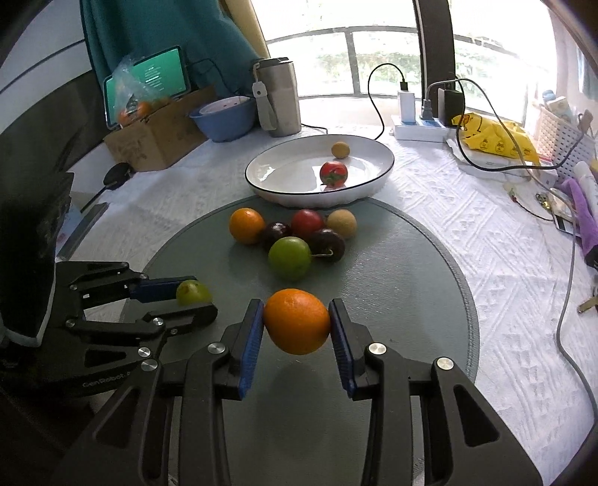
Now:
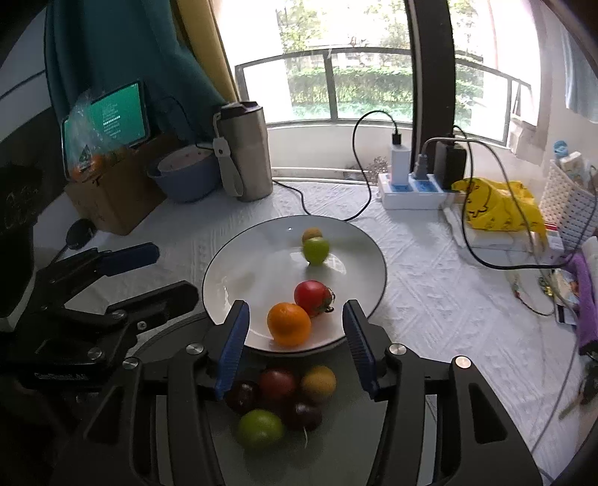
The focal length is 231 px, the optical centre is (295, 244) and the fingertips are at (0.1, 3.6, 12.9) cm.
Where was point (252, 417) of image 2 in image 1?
[281, 242]
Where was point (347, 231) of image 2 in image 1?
[364, 142]
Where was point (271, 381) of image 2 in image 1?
[301, 217]
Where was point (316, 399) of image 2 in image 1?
[339, 232]
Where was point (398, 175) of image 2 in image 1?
[407, 113]
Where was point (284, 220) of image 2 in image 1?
[314, 137]
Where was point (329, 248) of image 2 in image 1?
[350, 151]
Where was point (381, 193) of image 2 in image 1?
[393, 128]
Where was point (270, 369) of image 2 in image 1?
[300, 212]
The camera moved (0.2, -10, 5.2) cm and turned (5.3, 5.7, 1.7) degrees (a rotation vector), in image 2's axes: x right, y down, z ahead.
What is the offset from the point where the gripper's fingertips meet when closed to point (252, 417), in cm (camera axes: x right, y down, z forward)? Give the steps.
Match in image 1: (281, 242)
Lens distortion: too large to triangulate
Depth ~ 11.8 cm
Right of the camera ~ -2.8 cm
Down from the camera ~ 11.4 cm
Offset = (right, down, depth) - fingertips = (-2.8, 11.4, 11.8) - (0.1, 3.6, 12.9) = (-2.9, 7.8, -1.1) cm
Between the fingers? no
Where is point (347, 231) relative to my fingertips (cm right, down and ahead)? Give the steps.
Match in image 1: (364, 142)
Lens distortion: too large to triangulate
Depth ~ 25.3 cm
Right of the camera = (x - centre x) * depth / focal length = (347 - 295) * 25.3 / 231 = 5.7 cm
Down from the camera = (y - centre y) * depth / focal length = (231 - 244) * 25.3 / 231 = -1.4 cm
Offset = (right, down, depth) - fingertips = (5.7, -1.4, 25.3) - (0.1, 3.6, 12.9) = (5.6, -5.0, 12.4) cm
Between the fingers? no
